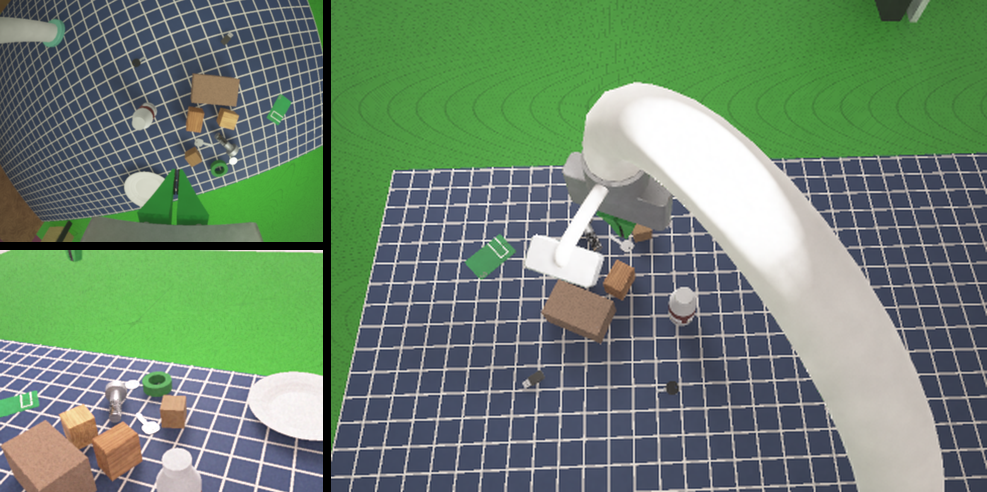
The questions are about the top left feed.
How much further along its pointing direction must the tool tip go to reach the level of the bolt? -> Roughly 27.0 centimetres ahead of the tips.
The cube near [193, 157] within 49 centimetres of the fingers' ends? -> Yes.
If I wanted my jaws lined up with the bottle, how far would I slide sideways? -> From here, 8.4 centimetres left.
lateral/vertical alignment correction for the box near [214, 89] -> 7.5 centimetres right and 5.4 centimetres up to line up with the box near [214, 89].
Would moving the gripper 50 centimetres in its pointing direction leave it still before the box near [214, 89]? -> No.
I need to center on the key near [201, 143]. Shift left or right? -> Right, judging by the image.
